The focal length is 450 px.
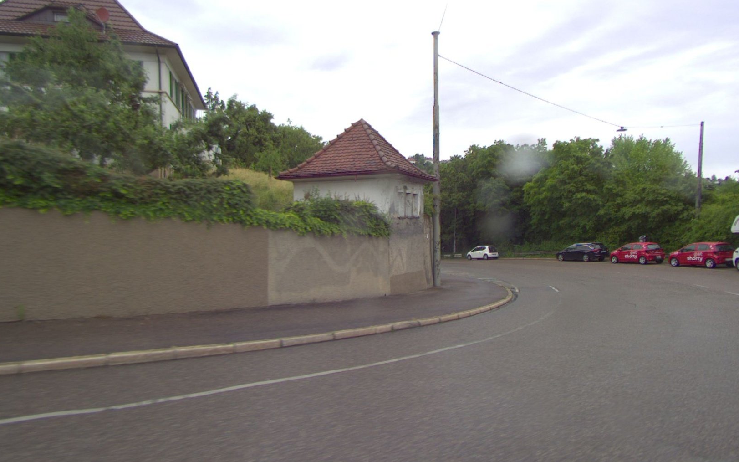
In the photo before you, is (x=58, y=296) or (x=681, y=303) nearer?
(x=58, y=296)

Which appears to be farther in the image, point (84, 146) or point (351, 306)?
point (84, 146)

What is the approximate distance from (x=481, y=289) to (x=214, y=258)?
38.9 ft

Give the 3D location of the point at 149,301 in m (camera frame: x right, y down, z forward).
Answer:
(-4.02, 1.23, 8.07)

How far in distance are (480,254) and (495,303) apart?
35774mm

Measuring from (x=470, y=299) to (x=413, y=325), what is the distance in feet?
16.8

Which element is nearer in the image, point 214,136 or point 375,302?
point 375,302

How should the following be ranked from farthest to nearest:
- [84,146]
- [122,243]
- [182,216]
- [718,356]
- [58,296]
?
[84,146] > [182,216] > [122,243] > [58,296] > [718,356]

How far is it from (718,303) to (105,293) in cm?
1530

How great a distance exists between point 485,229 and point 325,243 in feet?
146

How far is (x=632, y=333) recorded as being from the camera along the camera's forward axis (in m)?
8.63

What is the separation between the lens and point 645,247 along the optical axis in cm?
3174

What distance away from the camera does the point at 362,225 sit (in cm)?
1294

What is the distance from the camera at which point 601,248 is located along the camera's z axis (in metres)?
36.6

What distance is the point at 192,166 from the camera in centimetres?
1316

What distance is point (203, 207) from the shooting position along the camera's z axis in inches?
351

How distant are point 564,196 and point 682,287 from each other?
89.1 feet

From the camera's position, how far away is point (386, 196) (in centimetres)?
1406

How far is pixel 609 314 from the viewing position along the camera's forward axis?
11249 millimetres

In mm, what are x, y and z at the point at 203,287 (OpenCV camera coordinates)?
(-3304, 1078, 8843)

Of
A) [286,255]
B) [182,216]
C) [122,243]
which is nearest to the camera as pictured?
[122,243]

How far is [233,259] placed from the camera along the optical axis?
30.7 ft

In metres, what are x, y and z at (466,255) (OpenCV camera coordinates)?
(10.79, 2.66, 50.32)
